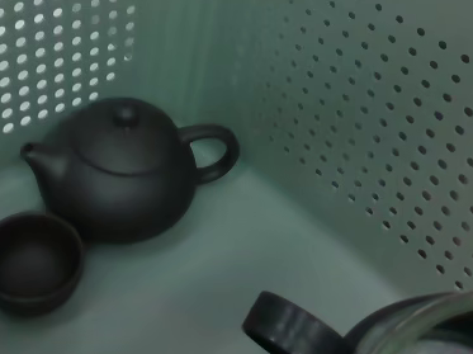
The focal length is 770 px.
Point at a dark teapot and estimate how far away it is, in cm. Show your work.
Pixel: (116, 171)
Edges: (56, 213), (186, 127)
Apparent size = sqrt((186 - 56)^2 + (213 - 127)^2) = 156 px
True size: about 7.8 cm
Distance = focal length * true size / apparent size = 770 * 7.8 / 156 = 38.5 cm
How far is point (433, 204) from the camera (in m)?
0.340
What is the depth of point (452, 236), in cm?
33.9
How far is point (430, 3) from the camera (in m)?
0.300
